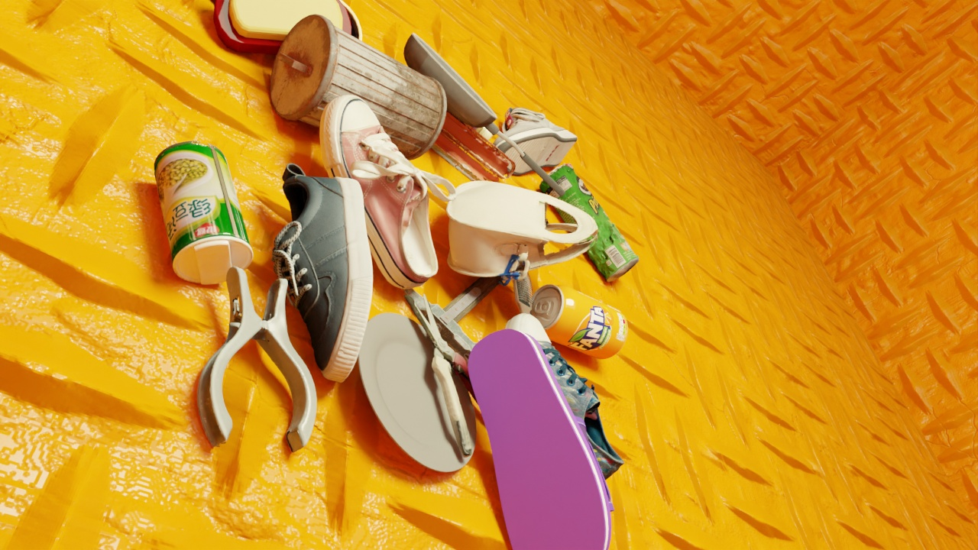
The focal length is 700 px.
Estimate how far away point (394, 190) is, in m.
0.756
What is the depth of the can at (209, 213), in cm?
64.4
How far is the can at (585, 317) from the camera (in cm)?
100.5
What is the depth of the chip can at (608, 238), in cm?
126.6
